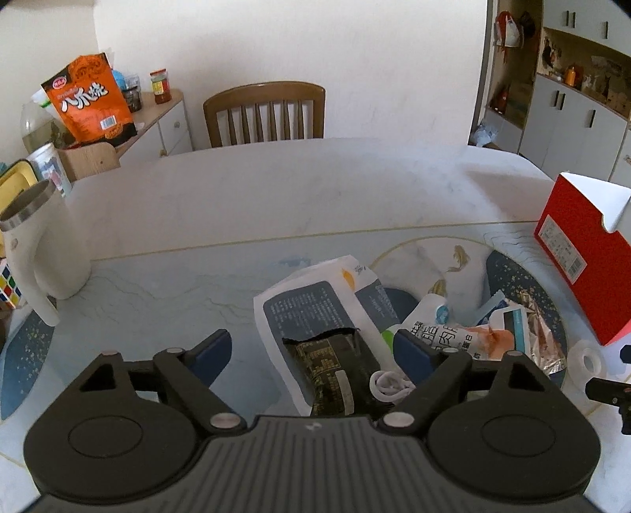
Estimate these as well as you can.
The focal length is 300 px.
1. Tell which is farther away: the orange snack bag at column 90, row 100 or the cabinet at column 167, row 126. Answer in a sentence.
Between the orange snack bag at column 90, row 100 and the cabinet at column 167, row 126, the object deeper in the scene is the cabinet.
2. What's the depth of the spot at column 503, row 137 in this frame? Answer in a sentence.
The distance between the lens and the spot at column 503, row 137 is 84.3 inches.
3. How much deeper does the spot at column 139, row 83 sit in the image than the spot at column 148, row 442? Answer in a sentence.
Along the optical axis, the spot at column 139, row 83 is offset behind the spot at column 148, row 442 by 33.0 inches.
4. How far off is the wooden chair at column 264, row 94 from whoever took this picture? Answer in a sentence.
The wooden chair at column 264, row 94 is at a depth of 37.6 inches.
